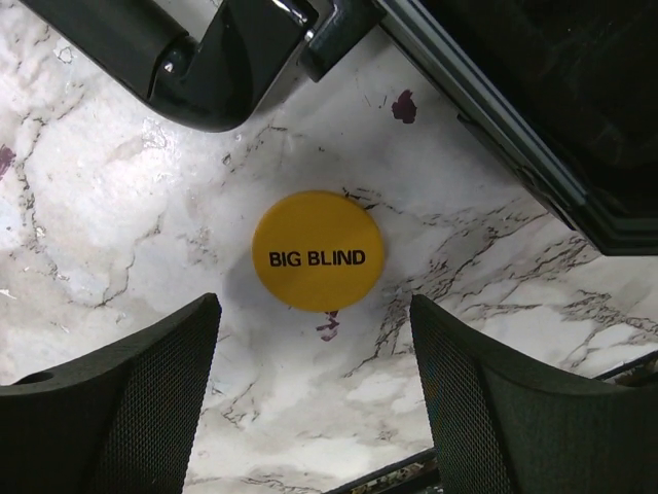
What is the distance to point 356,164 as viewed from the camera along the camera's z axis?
0.134 metres

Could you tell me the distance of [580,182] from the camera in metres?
0.084

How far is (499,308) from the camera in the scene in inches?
6.17

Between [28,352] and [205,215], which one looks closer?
[205,215]

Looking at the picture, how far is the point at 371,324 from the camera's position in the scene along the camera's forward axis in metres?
0.163

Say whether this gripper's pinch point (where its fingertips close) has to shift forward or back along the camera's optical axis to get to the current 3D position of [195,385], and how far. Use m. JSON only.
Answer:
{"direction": "back", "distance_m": 0.026}

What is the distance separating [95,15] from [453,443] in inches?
5.47

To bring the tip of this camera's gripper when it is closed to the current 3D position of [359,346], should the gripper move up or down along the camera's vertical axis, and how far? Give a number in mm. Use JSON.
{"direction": "down", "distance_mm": 20}

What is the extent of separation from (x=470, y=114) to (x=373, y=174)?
3.9 cm

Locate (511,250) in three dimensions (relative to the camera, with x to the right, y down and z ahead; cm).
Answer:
(6.5, -0.1, 14.6)

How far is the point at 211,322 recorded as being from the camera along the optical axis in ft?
0.454

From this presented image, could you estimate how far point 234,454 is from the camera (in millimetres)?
201

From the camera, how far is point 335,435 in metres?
0.192

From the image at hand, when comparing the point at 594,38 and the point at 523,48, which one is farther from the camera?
the point at 594,38

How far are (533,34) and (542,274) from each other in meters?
0.095

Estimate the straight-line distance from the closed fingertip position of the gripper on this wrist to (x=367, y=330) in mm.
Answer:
29

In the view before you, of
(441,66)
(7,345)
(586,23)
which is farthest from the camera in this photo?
(7,345)

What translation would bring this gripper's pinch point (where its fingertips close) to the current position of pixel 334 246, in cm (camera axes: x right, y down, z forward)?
(0.8, -2.1, -0.8)

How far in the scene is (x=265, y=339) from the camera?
0.168m

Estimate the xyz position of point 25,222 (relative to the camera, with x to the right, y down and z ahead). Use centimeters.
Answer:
(-11.5, -1.1, 14.8)

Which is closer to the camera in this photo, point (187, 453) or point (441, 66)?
point (441, 66)

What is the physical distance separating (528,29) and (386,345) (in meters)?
0.122

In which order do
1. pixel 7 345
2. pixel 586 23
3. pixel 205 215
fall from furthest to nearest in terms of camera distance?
pixel 7 345
pixel 205 215
pixel 586 23

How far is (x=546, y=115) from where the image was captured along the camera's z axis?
0.276 ft

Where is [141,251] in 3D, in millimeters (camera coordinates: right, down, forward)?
(-72, 0, 152)

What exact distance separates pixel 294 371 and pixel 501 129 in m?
0.132

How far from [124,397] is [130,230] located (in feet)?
0.273
